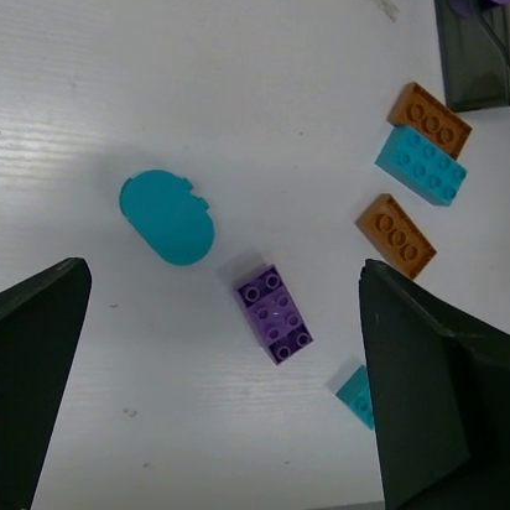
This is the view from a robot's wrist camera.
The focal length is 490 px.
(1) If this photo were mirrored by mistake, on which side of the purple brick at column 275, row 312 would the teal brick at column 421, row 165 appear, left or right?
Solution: Left.
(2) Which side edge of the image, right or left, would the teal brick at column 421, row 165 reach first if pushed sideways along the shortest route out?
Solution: Right.
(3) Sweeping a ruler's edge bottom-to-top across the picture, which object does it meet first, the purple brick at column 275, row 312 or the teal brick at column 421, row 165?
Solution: The purple brick.
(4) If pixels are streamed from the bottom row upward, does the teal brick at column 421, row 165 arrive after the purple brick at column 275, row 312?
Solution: Yes.
